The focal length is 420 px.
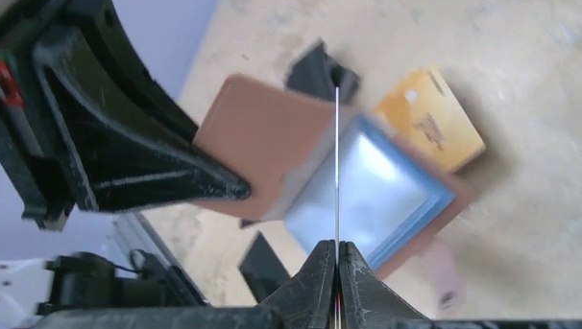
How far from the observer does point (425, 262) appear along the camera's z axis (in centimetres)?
29.5

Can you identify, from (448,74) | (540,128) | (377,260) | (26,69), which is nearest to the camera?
(26,69)

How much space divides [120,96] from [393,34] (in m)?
0.276

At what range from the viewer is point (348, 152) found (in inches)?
8.96

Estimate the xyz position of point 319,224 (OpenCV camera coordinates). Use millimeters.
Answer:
(18, 37, 252)

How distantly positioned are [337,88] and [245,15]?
0.322 metres

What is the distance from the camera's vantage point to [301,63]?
444 mm

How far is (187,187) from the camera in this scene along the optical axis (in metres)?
0.235

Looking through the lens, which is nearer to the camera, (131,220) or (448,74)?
(448,74)

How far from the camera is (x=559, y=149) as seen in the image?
0.799 ft

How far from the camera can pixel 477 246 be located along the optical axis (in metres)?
0.268

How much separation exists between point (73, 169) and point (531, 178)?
10.22 inches

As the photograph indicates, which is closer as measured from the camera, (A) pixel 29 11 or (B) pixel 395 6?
(A) pixel 29 11

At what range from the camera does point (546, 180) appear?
0.244 metres

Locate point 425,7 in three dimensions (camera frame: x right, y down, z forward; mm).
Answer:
(122, -143, 369)

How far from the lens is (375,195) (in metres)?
0.225

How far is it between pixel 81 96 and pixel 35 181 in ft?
0.164

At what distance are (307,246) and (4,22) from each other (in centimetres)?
18.3

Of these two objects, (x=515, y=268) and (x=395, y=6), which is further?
(x=395, y=6)

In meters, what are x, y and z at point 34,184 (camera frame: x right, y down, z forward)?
(-0.113, 0.009, 0.200)

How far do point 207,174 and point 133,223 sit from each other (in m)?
0.581

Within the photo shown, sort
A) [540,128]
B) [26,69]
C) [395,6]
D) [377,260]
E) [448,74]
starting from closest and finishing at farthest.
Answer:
[26,69] < [377,260] < [540,128] < [448,74] < [395,6]

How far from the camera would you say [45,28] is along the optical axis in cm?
17.3
